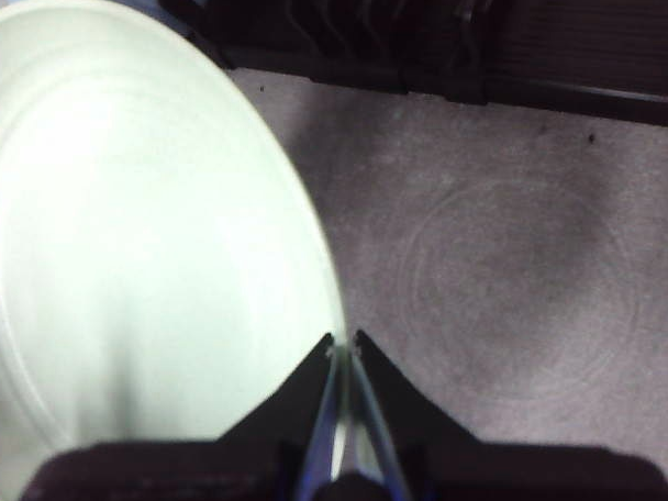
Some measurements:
Question: Is the plate at (137,241) out past 0.08 meters from the camera? (Y/N)
Answer: Y.

Question: Please report the distance between the lens and the spot at pixel (291,185). Report lengths in meters.
Answer: 0.139 meters.

Question: Find the depth of the spot at pixel (210,348). Report lengths in meters.
Answer: 0.173 meters.

Question: Give me the range from the camera to the spot at pixel (382,163). Report lengths in meters.
Answer: 0.306 meters.

Question: Which one is more in the foreground, the spot at pixel (463,216) or the spot at pixel (185,273)?
Answer: The spot at pixel (185,273).

Question: How far from the camera would you say the spot at pixel (58,211) is, in meters?
Answer: 0.190 meters.

